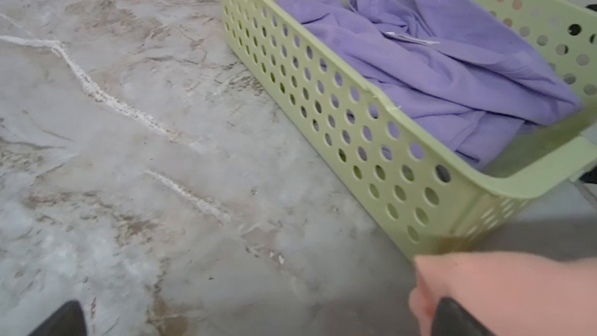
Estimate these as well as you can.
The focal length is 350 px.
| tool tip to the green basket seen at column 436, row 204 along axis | 6.7 cm |
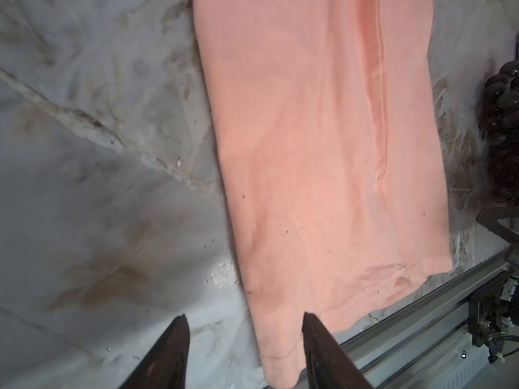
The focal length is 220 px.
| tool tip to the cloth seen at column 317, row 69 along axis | 12.2 cm |
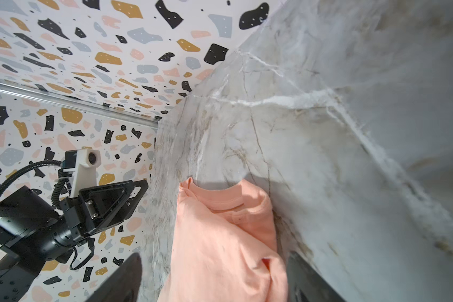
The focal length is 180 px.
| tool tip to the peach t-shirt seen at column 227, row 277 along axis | 3.5 cm |
